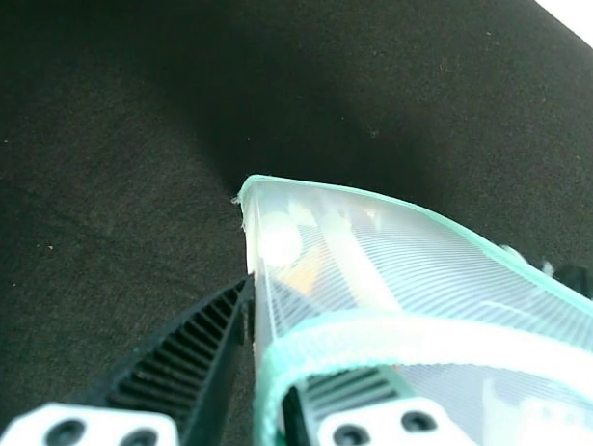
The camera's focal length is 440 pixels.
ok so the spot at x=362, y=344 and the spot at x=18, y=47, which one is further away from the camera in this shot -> spot at x=18, y=47
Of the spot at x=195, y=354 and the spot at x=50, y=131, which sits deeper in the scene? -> spot at x=50, y=131
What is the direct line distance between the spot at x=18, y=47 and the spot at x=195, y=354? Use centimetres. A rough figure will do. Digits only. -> 18
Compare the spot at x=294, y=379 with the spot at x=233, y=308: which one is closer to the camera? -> spot at x=294, y=379
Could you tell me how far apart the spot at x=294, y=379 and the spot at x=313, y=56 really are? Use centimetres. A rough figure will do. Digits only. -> 18
